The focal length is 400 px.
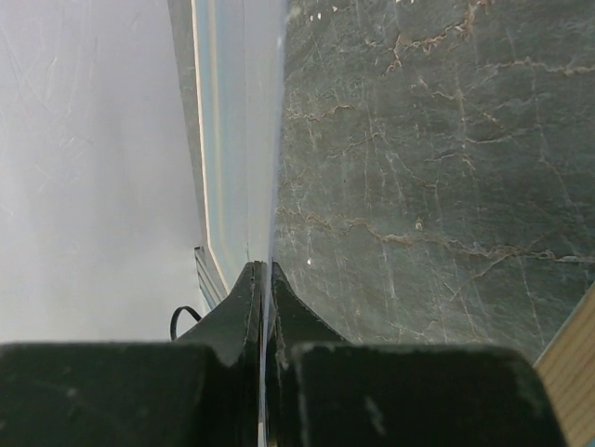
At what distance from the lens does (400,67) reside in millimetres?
139

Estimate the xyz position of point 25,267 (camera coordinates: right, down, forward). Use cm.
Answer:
(-41.3, 6.7, 57.8)

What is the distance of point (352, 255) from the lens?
0.636ft

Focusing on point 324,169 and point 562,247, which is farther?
point 324,169

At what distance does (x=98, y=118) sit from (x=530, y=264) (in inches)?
23.39

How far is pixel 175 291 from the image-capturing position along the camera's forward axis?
69.2 centimetres

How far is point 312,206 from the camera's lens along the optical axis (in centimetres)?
22.3

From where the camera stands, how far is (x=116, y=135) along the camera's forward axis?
57.8 centimetres

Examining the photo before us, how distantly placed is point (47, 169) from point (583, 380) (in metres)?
0.64

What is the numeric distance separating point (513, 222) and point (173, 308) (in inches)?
26.31

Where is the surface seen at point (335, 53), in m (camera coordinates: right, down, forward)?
(0.016, -0.073, 0.173)

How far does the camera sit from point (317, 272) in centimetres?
23.4

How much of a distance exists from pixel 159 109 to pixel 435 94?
54.4 centimetres

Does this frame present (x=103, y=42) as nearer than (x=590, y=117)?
No

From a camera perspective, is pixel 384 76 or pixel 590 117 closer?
pixel 590 117

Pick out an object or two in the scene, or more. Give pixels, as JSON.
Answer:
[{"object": "clear pane", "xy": [247, 140]}]

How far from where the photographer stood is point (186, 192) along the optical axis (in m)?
0.65

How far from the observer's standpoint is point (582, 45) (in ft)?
0.29
